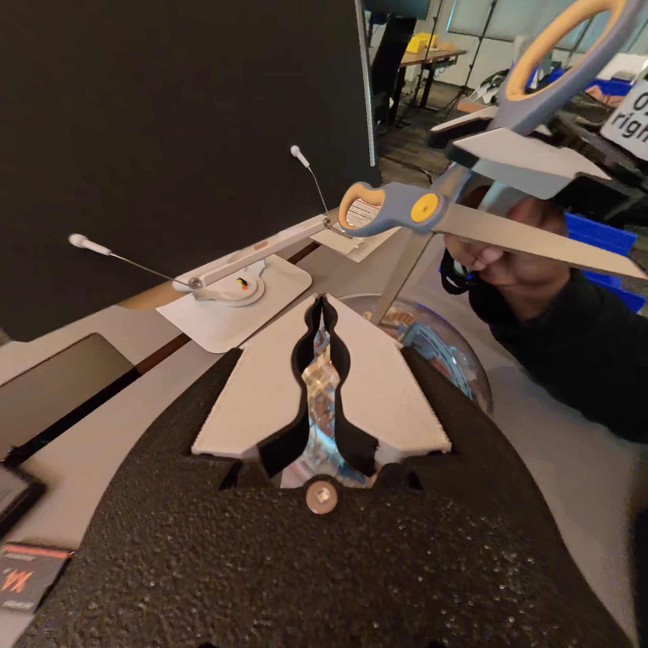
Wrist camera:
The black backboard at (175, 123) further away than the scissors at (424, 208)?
Yes

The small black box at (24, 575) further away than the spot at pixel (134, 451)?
Yes

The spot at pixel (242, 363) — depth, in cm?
8.9 cm

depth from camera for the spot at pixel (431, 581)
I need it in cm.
4.2 cm

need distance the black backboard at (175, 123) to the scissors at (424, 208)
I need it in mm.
234 mm

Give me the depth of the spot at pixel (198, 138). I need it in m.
0.251 m

